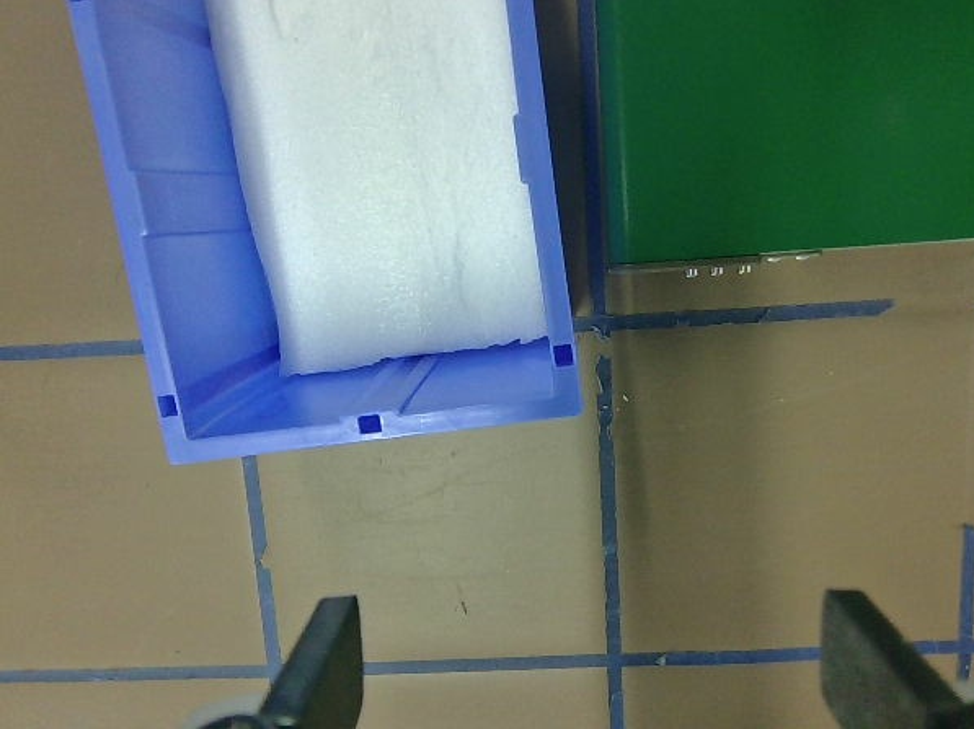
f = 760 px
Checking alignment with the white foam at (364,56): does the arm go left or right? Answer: Left.
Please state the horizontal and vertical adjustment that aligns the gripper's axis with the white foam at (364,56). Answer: Left: 10.7 centimetres; up: 18.8 centimetres.
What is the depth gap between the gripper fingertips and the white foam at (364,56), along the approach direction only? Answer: ~29.3 centimetres.
